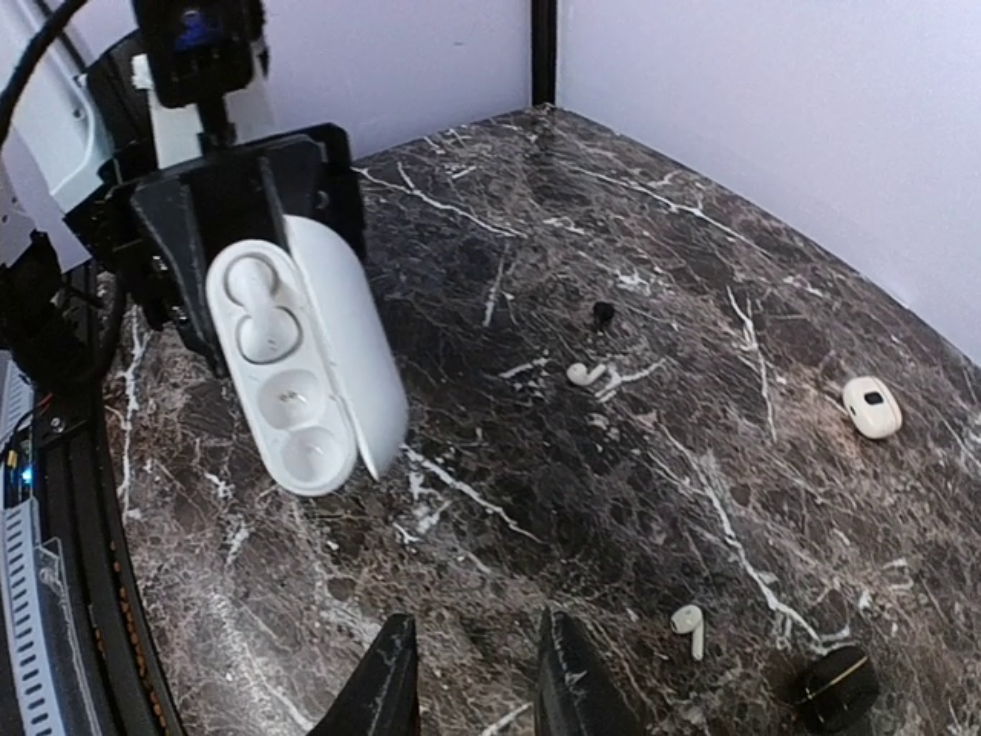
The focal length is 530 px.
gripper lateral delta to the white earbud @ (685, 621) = right by 11.5cm
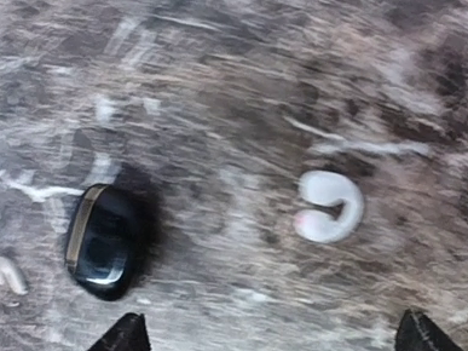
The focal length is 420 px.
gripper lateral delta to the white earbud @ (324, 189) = right by 2.0cm
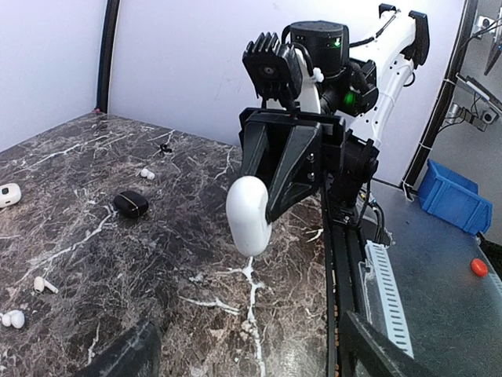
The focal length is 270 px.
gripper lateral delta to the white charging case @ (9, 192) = left by 37.4cm
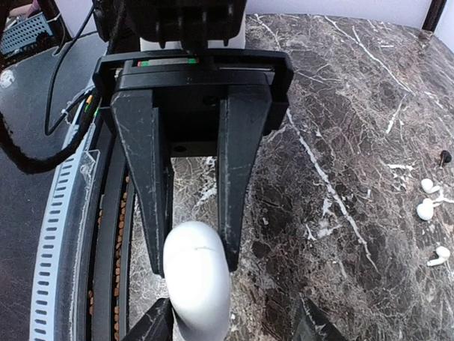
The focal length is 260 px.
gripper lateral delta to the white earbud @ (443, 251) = right by 22.6cm
